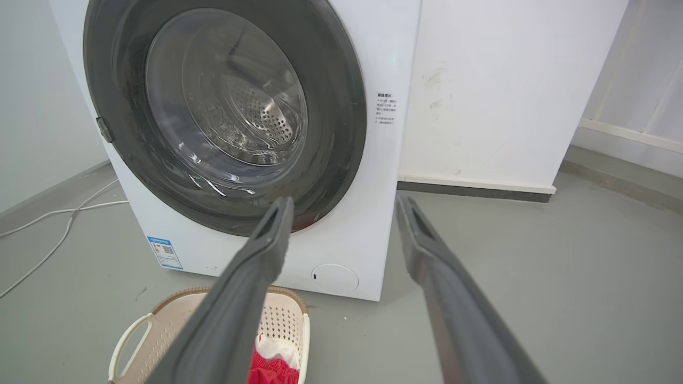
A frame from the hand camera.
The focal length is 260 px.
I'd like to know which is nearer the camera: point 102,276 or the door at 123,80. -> the door at 123,80
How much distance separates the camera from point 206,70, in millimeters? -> 471mm
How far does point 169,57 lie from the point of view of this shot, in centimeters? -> 46cm
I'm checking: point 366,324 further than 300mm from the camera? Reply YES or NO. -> YES
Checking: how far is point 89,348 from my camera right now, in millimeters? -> 572mm
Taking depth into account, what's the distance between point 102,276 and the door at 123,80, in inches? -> 25in
